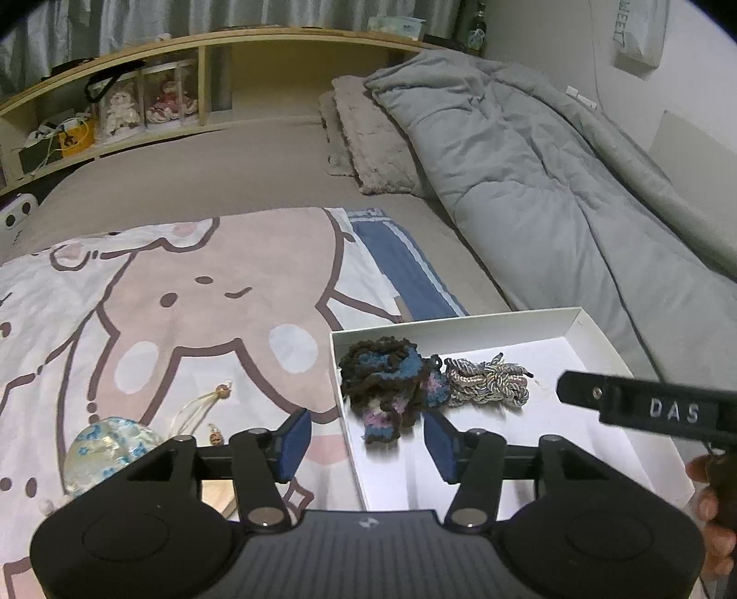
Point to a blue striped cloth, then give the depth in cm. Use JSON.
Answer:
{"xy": [406, 272], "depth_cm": 43.8}

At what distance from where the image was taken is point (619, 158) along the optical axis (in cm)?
48.1

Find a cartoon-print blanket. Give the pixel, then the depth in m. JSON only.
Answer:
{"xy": [184, 300], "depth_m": 0.358}

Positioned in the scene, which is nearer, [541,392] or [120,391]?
[120,391]

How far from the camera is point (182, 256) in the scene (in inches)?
16.00

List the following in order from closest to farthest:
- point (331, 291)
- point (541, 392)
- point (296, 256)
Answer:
point (541, 392) < point (331, 291) < point (296, 256)

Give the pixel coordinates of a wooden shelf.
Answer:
(138, 60)

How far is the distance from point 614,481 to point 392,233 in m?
0.475

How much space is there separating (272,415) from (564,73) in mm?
1229

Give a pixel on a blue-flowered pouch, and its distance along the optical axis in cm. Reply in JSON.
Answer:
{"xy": [106, 452], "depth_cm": 19.1}

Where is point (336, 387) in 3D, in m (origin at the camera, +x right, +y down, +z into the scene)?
(-0.024, 0.039, 0.262)

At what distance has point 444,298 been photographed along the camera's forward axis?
0.426m

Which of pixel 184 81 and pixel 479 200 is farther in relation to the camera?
pixel 184 81

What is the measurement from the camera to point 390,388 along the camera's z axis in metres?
0.260

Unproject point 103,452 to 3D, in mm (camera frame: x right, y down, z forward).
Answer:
(-197, 86, 190)

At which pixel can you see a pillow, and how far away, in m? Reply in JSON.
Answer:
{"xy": [373, 138], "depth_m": 0.630}

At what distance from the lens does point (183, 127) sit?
0.745 meters

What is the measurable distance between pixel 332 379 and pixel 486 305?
0.265 m

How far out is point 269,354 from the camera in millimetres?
327

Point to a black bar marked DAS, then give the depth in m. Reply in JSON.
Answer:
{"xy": [645, 406], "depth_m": 0.097}

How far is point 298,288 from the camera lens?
392mm

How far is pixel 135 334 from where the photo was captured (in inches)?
12.38

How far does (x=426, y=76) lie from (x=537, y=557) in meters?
0.762
